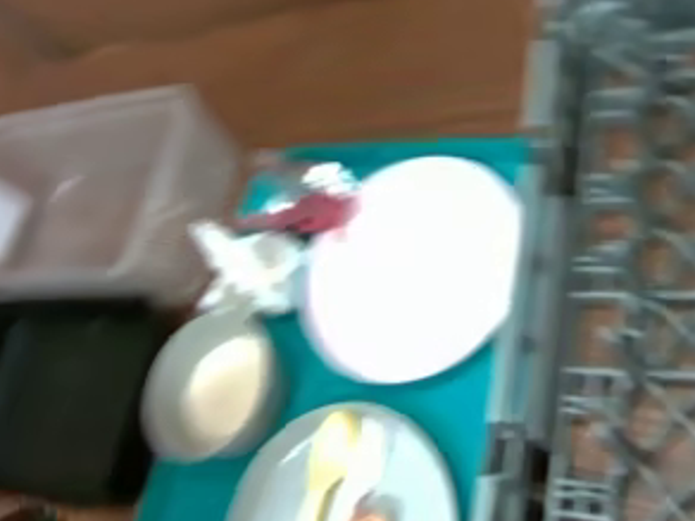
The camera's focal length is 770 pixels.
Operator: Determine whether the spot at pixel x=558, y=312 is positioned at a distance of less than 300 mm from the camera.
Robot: nope
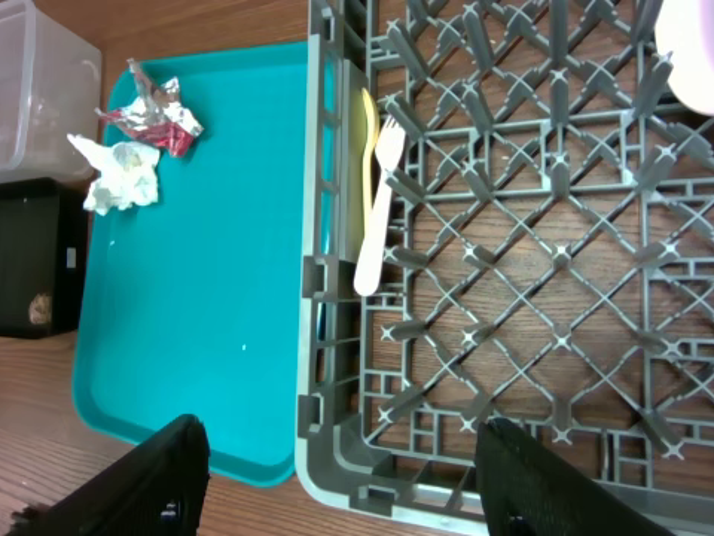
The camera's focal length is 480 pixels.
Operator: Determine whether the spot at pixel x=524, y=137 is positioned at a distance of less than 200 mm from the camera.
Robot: nope
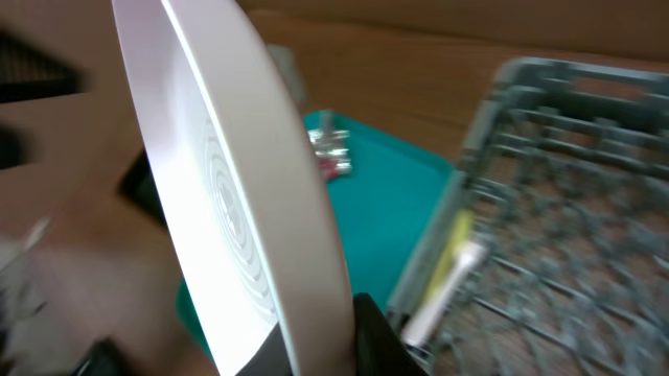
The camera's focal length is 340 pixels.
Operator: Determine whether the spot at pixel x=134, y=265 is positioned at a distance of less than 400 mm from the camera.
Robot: nope
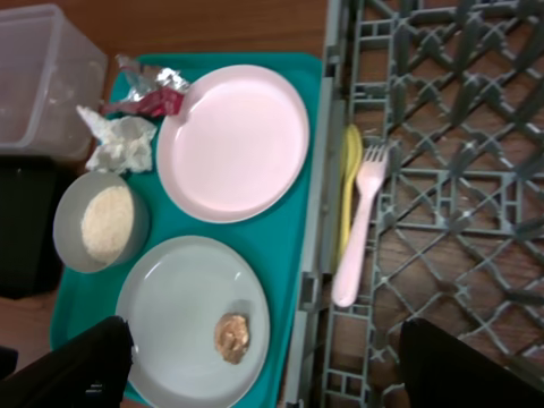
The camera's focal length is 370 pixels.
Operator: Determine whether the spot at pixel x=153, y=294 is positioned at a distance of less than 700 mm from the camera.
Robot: yep
